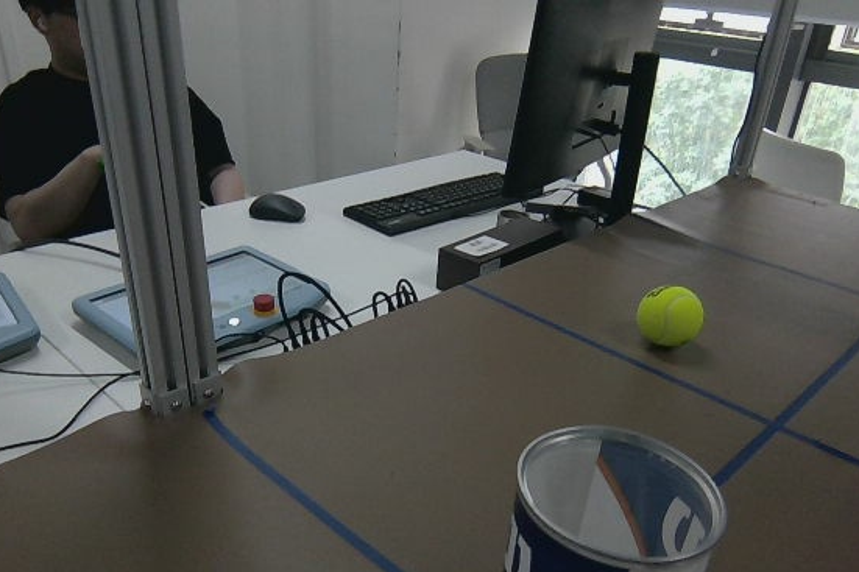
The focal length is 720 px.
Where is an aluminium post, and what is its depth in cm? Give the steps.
Location: (156, 204)
Opposite edges: (113, 208), (198, 198)
Size in the image = √((198 - 113)² + (208 - 198)²) = 86 px
True size ≈ 6.6 cm
Distance from the camera = focal length · true size / size in the image = 720 · 6.6 / 86 = 55.3 cm
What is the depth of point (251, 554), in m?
0.571
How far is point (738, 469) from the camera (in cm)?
69.2
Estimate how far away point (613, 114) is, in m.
1.276
